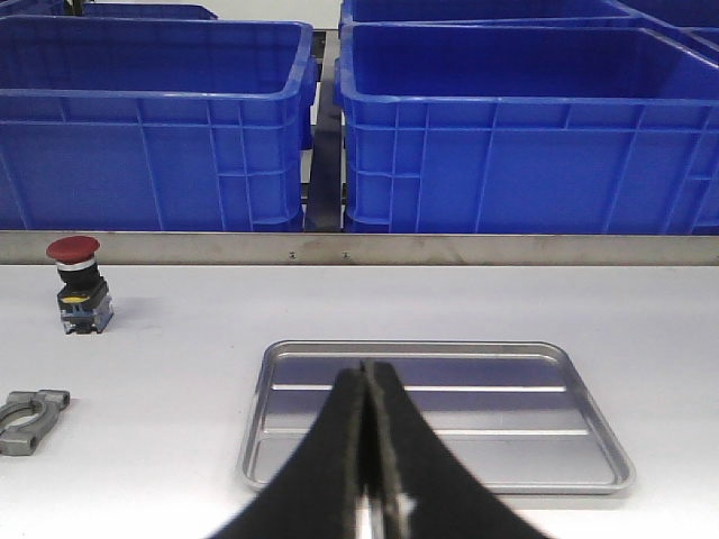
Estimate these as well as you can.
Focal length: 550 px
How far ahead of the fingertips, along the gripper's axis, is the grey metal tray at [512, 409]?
22.9 cm
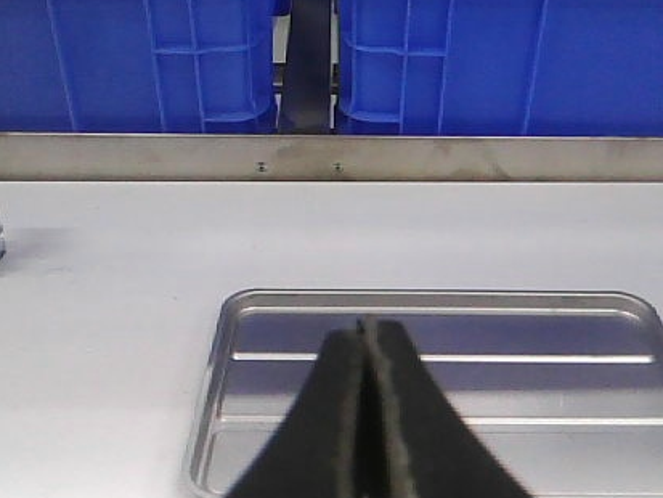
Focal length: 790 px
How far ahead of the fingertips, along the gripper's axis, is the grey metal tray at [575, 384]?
23.1 cm
